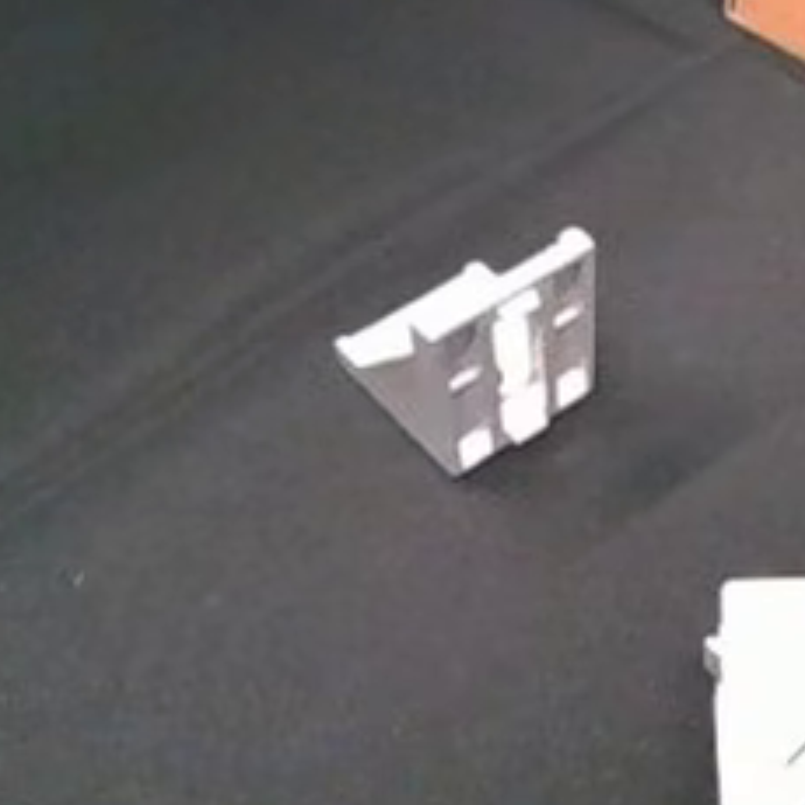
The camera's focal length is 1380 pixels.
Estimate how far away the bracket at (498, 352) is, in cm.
25.4
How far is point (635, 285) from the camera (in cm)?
28.6
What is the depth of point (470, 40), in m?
0.341
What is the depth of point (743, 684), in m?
0.192
